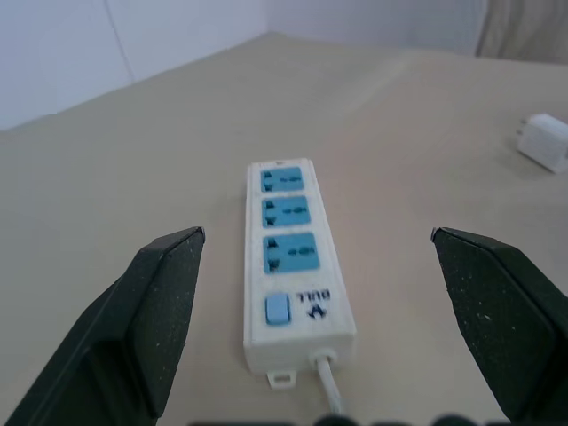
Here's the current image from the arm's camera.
> how far the power strip @ column 298, row 317 from the blue switch @ column 277, row 303
0.014 m
> Which is more close to camera, the blue switch or the white charger @ column 543, row 135?
a. the white charger b. the blue switch
b. the blue switch
> What's the distance to the power strip @ column 298, row 317 from the camera position?
a. 0.286 m b. 0.181 m c. 0.115 m d. 0.451 m
b. 0.181 m
